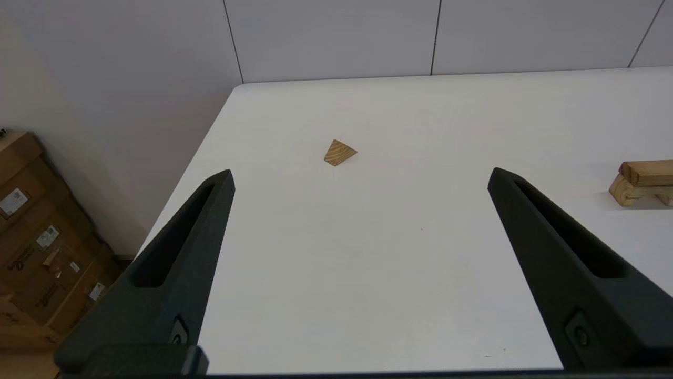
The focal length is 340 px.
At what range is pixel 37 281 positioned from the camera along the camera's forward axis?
889 millimetres

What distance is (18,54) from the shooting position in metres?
0.73

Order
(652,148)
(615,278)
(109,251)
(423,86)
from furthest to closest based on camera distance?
(109,251)
(423,86)
(652,148)
(615,278)

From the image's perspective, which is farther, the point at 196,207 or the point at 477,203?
the point at 477,203

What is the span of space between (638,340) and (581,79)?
0.79 meters

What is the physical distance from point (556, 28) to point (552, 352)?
0.63 m

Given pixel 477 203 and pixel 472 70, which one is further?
pixel 472 70

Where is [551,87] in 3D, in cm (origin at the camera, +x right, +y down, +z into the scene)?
(40.5, -20.6, 64.7)

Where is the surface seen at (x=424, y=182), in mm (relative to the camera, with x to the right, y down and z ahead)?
(110, -15, 450)

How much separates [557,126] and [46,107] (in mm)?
1103

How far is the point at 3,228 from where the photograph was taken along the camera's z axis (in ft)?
2.63

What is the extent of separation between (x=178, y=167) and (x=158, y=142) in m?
0.08

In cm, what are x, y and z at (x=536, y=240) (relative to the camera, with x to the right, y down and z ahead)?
(5.5, 1.3, 9.5)

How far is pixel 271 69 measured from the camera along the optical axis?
27.55 inches

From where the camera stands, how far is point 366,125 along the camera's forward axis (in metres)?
0.57

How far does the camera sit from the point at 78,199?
101.9 centimetres

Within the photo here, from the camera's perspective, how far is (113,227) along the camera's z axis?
43.47 inches

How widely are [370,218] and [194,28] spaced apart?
0.53 meters

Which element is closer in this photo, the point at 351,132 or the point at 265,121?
the point at 351,132

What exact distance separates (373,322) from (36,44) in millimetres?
831

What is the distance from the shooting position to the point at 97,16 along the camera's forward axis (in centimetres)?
62.9

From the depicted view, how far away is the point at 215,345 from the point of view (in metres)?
0.29

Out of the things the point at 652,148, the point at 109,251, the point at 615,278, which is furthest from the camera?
the point at 109,251
